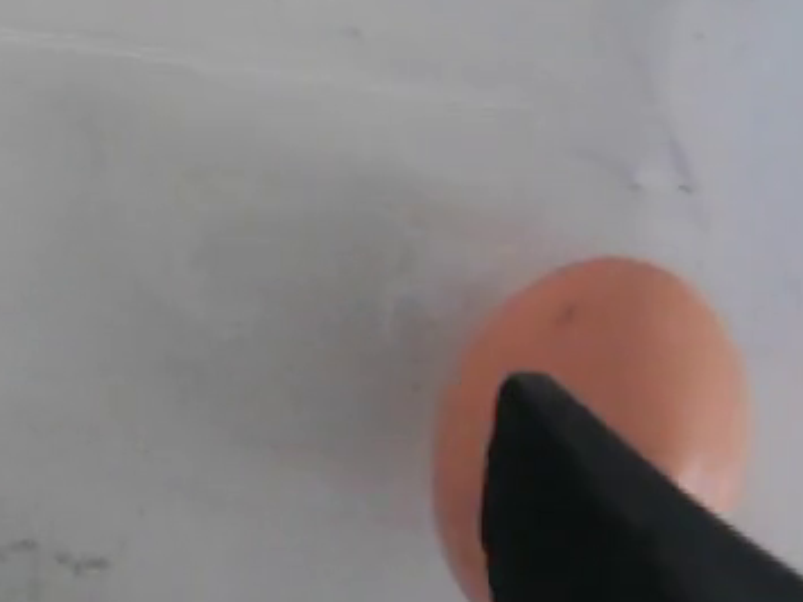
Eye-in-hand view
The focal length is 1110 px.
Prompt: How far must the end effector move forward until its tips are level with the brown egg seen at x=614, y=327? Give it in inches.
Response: 1.4 inches

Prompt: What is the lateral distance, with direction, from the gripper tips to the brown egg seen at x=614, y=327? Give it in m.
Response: 0.053 metres to the right

